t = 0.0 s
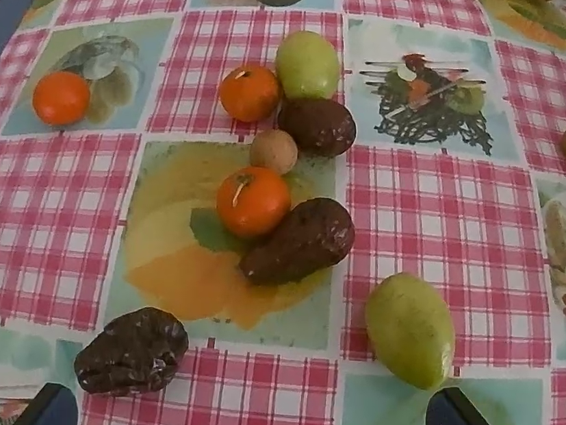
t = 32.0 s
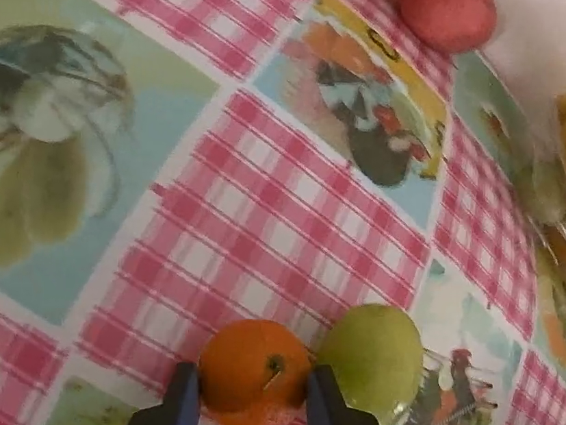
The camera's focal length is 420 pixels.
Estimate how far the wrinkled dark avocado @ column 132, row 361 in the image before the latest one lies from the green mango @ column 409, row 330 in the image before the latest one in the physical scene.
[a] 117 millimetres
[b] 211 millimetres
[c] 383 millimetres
a
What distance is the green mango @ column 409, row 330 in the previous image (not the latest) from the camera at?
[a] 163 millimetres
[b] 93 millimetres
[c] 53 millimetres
a
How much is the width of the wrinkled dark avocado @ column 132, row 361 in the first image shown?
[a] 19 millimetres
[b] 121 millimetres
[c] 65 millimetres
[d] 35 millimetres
d
